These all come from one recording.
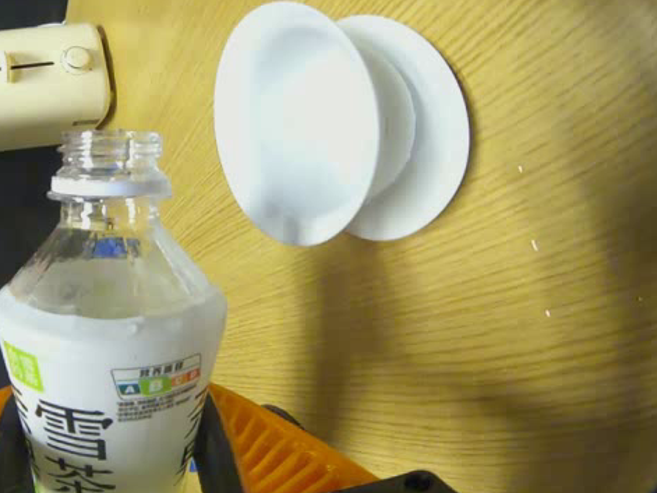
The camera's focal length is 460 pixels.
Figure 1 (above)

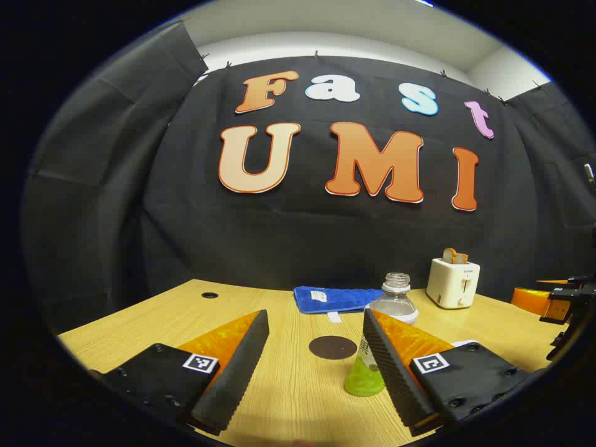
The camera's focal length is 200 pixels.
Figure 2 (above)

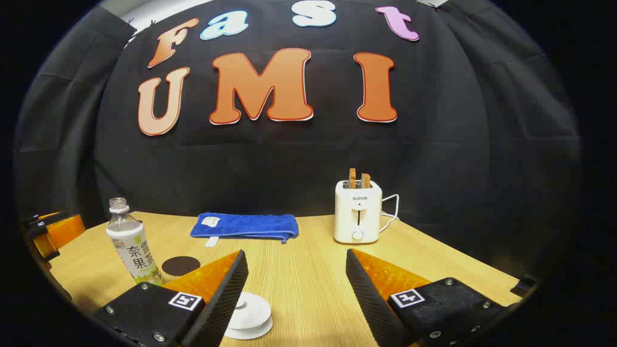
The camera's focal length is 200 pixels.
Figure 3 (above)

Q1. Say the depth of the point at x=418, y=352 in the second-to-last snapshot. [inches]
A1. 3

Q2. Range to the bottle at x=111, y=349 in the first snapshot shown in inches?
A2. 3

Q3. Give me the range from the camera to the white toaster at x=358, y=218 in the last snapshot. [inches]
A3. 18

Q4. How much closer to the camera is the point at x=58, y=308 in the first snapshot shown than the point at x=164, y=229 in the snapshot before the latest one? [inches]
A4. 24

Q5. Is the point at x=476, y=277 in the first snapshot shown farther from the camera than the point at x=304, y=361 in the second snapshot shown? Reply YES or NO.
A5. NO

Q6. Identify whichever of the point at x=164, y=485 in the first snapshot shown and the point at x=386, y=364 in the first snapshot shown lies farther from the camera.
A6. point at x=386, y=364 in the first snapshot shown

